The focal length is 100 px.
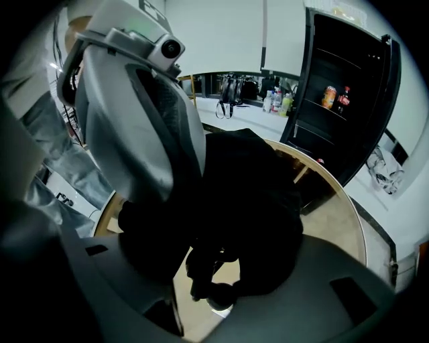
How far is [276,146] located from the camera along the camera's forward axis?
298 millimetres

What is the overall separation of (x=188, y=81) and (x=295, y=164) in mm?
2447

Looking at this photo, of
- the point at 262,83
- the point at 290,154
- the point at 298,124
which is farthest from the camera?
the point at 262,83

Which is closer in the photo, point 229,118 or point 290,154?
point 290,154

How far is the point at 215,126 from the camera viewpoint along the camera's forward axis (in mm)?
1168

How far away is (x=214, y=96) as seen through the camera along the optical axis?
48.93 inches

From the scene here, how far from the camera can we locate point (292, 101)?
0.666 meters

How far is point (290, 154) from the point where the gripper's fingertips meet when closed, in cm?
32.5

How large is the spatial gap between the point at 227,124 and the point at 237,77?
20.78 inches

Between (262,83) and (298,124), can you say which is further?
(262,83)

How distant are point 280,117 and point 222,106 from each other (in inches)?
23.39

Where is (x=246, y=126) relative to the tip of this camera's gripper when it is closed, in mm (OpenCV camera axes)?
(339, -471, 823)

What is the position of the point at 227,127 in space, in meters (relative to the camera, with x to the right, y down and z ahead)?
(0.158, -0.463, 1.072)

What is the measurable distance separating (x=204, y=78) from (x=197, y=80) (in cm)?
20.7

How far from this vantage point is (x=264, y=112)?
0.796m

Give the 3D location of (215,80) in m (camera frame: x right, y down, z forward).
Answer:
(0.038, -1.179, 1.095)

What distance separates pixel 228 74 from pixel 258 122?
0.671 m

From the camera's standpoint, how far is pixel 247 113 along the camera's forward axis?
87.6 cm

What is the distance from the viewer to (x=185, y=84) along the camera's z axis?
1.763 meters

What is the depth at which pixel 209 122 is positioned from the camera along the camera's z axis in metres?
1.204

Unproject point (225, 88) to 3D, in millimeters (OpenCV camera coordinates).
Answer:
(142, -888, 940)

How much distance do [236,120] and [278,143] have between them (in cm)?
80.1

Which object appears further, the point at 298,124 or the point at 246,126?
the point at 246,126

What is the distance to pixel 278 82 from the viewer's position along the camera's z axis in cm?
68.1

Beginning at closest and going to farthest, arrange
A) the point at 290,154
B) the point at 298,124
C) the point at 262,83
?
the point at 290,154, the point at 298,124, the point at 262,83
